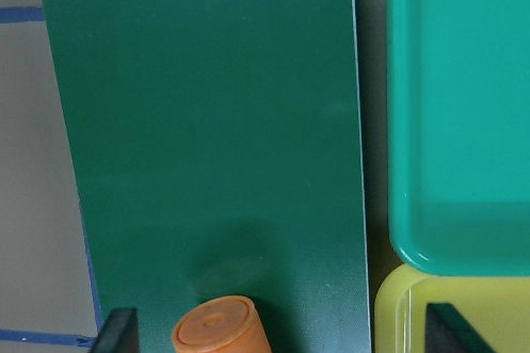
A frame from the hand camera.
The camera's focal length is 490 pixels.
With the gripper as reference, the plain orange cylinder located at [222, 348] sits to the left.
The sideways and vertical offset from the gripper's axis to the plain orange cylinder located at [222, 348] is 2.2 cm left and 4.6 cm down.
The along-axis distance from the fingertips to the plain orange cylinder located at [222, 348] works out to 7.0 cm.
